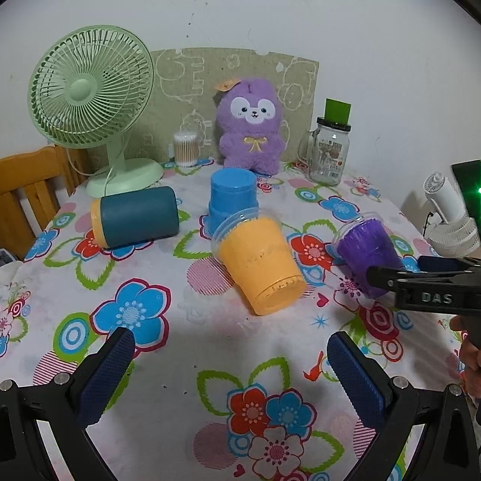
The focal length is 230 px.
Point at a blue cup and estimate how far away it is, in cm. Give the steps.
Location: (232, 186)
Edge pixels: (209, 201), (257, 201)
Size in the image = 257 - 209 = 48 px
Real size ≈ 5.4 cm
Depth = focal length * real size / size in the image = 230 * 5.4 / 48 = 25.9 cm
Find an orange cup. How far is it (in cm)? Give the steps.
Location: (251, 245)
Edge pixels: (233, 279), (286, 241)
Size in the image = sqrt((286 - 233)^2 + (279 - 241)^2) = 65 px
Real size ≈ 5.9 cm
Depth = focal length * real size / size in the image = 230 * 5.9 / 65 = 20.9 cm
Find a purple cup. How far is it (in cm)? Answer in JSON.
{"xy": [362, 242], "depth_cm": 22.0}
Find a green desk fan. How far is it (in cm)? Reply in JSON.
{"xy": [90, 89], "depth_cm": 21.2}
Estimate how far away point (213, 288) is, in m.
0.24
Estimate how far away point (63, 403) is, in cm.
4.9
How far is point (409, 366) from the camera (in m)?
0.16
